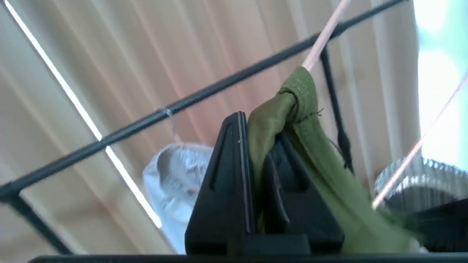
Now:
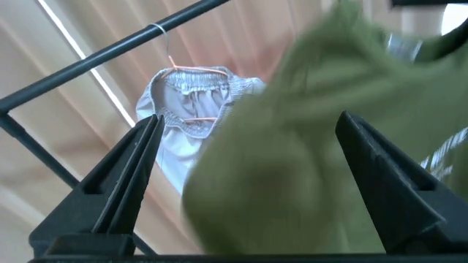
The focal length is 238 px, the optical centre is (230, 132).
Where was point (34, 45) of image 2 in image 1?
[52, 121]
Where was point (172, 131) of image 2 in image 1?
[174, 198]
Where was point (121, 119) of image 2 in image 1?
[122, 184]
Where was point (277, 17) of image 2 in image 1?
[270, 89]
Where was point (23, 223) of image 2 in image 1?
out of view
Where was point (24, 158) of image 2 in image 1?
[24, 227]
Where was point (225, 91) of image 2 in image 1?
hidden
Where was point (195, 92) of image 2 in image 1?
[198, 165]
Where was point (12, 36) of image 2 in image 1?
[35, 114]
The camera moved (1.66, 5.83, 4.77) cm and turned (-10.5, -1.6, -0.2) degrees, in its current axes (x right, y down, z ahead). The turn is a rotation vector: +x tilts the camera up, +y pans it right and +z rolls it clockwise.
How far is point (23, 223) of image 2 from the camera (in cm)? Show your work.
In image 1: out of view, so can't triangulate
Estimated depth ≈ 69.7 cm
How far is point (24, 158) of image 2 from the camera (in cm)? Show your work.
In image 1: (24, 227)
Lens distortion: small
With the camera's turn undone = (24, 227) rotated by (10.5, 1.6, 0.2) degrees = (45, 177)
Disparity in x = 45 − 24 = 21 px
Pixels from centre = 45 − 230 = -185 px
Depth = (focal length × move right − pixels from centre × move ahead) ÷ disparity = (238 × 1.66 − (-185) × 4.77) ÷ 21 = (395.08 − (-882.45)) ÷ 21 = 1277.53 ÷ 21 = 60.8 cm
